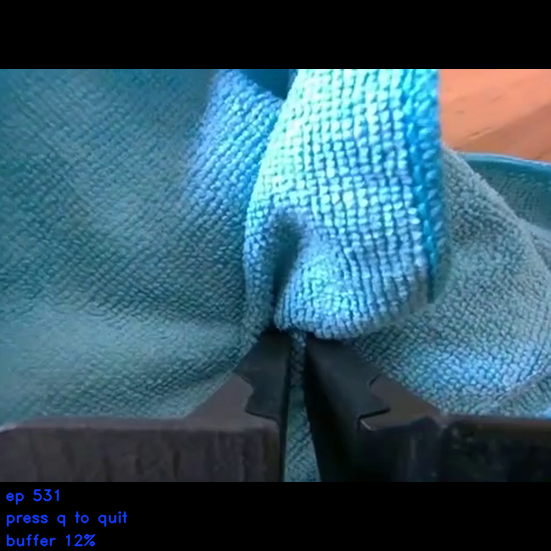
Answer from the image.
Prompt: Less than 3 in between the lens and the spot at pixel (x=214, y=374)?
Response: No.

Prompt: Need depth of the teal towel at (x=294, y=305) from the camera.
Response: 3.5 in.

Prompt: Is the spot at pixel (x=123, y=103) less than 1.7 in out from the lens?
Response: No.

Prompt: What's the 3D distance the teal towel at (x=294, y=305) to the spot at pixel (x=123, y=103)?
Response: 2.4 in.

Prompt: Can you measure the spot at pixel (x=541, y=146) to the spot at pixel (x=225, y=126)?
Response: 3.7 in.

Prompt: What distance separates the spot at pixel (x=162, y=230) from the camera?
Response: 3.5 in.

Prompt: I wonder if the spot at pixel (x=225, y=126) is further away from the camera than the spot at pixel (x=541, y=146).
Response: No.

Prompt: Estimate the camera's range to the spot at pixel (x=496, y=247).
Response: 3.8 in.

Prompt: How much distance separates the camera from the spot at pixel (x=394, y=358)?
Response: 3.7 in.

